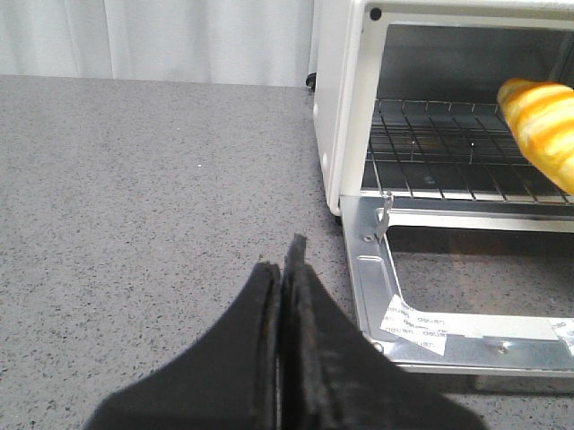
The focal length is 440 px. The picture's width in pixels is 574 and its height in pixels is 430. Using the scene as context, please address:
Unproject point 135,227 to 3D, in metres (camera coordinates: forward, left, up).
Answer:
(0.397, 0.137, -0.029)

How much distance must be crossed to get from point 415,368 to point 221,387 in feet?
0.716

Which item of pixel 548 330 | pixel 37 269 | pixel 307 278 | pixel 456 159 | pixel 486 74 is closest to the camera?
pixel 307 278

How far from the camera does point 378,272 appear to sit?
305 millimetres

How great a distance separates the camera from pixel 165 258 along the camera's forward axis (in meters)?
0.364

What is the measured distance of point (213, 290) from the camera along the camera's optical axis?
0.336 metres

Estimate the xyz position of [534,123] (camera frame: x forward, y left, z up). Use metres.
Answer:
(0.336, -0.186, 0.055)

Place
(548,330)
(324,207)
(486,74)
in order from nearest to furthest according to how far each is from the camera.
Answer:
(548,330) → (324,207) → (486,74)

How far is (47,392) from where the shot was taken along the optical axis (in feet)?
0.859

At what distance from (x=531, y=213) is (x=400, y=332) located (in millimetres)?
184

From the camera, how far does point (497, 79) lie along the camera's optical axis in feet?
1.814

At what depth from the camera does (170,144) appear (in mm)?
536

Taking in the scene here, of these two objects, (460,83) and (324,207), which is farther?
(460,83)

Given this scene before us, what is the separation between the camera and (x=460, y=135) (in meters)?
0.515

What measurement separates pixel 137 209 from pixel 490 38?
17.73 inches

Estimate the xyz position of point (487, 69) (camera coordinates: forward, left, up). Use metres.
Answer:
(0.549, -0.247, 0.156)

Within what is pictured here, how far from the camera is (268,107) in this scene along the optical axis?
0.650 m

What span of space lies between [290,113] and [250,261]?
0.322 m

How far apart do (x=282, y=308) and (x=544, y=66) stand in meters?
0.564

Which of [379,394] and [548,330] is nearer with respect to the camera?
[379,394]

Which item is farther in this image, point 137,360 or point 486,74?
point 486,74

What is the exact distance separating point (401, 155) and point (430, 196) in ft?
0.315

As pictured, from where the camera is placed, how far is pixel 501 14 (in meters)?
0.293
